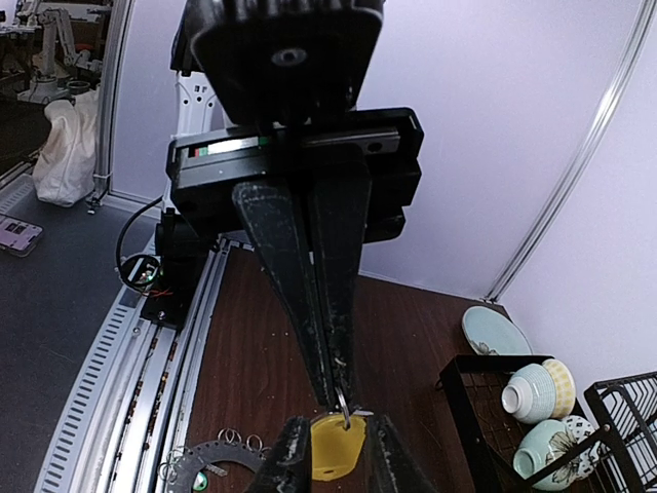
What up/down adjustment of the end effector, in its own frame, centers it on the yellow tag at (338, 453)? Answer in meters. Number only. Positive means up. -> -0.022
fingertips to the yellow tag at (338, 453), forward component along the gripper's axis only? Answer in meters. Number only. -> 0.006
